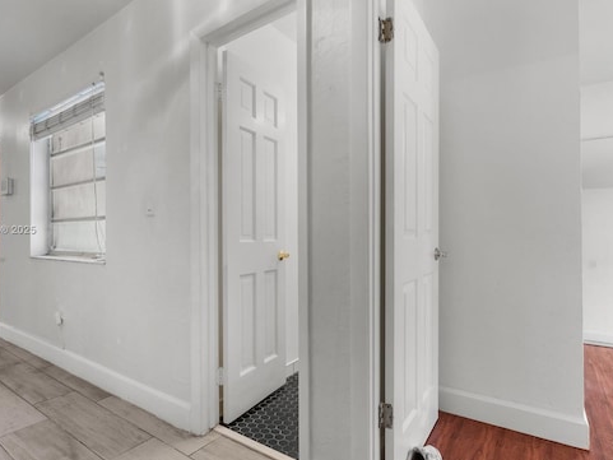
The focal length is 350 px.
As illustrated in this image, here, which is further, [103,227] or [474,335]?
[103,227]

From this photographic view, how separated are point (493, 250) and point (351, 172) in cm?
121

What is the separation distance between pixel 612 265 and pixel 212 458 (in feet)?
12.5

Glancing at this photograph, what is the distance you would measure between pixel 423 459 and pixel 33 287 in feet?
10.6

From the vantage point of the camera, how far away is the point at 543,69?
197 centimetres

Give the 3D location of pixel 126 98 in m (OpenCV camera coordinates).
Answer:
(-1.15, -0.84, 2.17)

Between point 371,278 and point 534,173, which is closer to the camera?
point 371,278

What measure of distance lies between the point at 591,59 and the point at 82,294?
14.3 ft

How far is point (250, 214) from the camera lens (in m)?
2.11

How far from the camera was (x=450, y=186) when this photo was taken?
221 cm

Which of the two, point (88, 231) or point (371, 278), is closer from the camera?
point (371, 278)

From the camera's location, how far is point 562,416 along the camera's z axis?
1888mm

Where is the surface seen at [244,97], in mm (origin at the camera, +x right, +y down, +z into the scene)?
(-372, -775, 2045)

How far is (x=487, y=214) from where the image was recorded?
212cm

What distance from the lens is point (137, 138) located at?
212 cm

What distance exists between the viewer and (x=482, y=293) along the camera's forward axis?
6.98ft

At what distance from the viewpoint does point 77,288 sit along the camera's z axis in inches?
98.4

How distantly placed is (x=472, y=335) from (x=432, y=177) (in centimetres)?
96

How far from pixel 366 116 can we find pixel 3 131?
389cm

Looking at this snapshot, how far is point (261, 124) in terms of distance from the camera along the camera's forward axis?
2.19 metres

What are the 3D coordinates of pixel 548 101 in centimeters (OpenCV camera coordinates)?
(126, -68, 196)

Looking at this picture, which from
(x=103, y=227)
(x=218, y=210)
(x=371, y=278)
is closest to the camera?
(x=371, y=278)

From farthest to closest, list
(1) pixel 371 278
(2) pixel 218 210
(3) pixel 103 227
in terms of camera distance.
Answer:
(3) pixel 103 227 > (2) pixel 218 210 > (1) pixel 371 278
